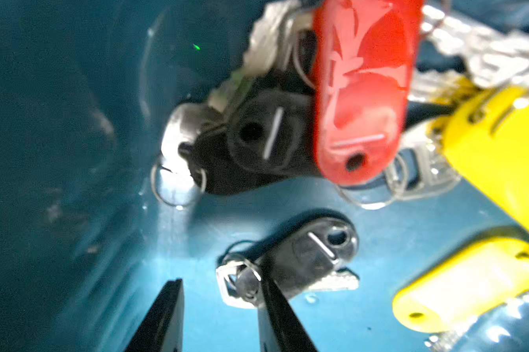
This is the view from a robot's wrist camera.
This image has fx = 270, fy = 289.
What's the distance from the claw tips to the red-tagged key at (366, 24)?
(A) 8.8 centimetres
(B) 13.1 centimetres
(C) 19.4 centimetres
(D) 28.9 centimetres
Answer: (A)
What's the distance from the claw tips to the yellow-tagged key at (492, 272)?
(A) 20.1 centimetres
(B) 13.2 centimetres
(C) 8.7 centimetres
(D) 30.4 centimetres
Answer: (C)
